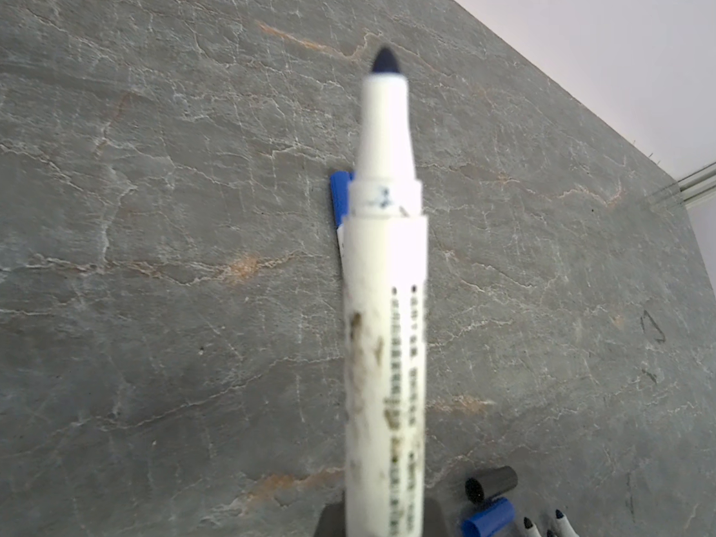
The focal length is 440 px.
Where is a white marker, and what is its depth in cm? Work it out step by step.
Position in the image: (386, 222)
Endpoints: (346, 362), (424, 362)
Apparent size = 424 - 346 = 78 px
Physical size ≈ 1.2 cm
Depth = focal length · physical size / apparent size = 440 · 1.2 / 78 = 6.8 cm
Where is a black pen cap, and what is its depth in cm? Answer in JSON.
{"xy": [489, 483], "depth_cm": 25.4}
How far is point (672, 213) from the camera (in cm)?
64.4
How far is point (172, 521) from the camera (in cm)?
17.2
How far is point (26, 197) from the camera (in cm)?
18.1
